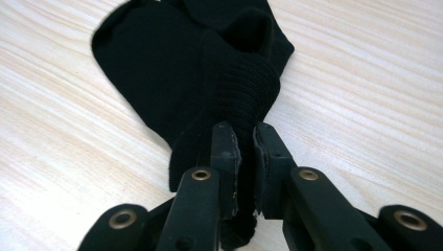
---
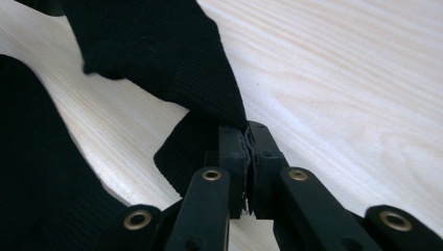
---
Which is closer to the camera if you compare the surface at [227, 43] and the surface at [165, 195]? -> The surface at [165, 195].
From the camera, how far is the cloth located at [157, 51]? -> 13.4 centimetres.
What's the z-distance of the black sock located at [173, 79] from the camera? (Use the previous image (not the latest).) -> 18.6 centimetres.
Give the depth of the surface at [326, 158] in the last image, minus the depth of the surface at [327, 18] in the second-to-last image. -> -6.3 centimetres.
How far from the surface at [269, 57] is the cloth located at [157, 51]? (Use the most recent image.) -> 9.1 centimetres.
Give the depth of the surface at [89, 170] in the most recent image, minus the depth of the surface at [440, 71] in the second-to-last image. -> -3.7 centimetres.
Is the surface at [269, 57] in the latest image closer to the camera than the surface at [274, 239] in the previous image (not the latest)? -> Nope.
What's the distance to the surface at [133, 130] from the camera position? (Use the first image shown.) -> 17.2 centimetres.
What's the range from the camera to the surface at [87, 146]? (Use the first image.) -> 16.8 centimetres.
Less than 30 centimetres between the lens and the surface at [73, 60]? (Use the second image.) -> Yep.
